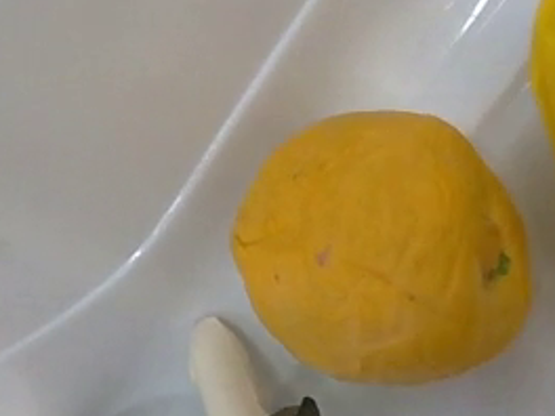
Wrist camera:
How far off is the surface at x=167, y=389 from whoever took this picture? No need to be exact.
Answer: 24 cm.
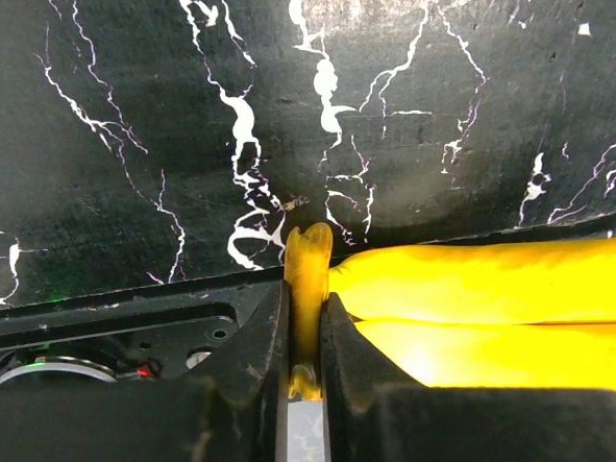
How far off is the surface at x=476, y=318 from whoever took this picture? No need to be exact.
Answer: 19 cm.
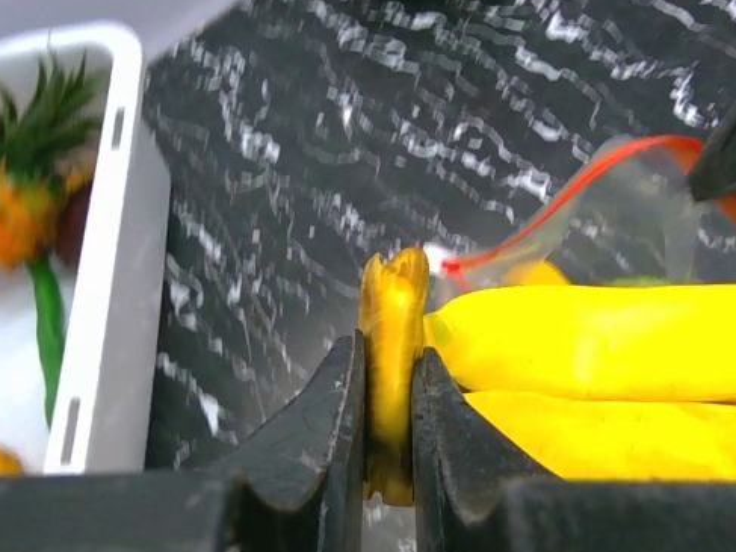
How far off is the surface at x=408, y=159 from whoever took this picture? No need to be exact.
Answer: 58 cm.
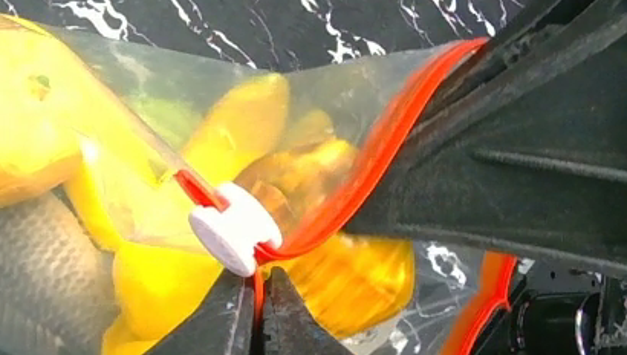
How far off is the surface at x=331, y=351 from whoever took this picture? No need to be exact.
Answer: 9 cm.
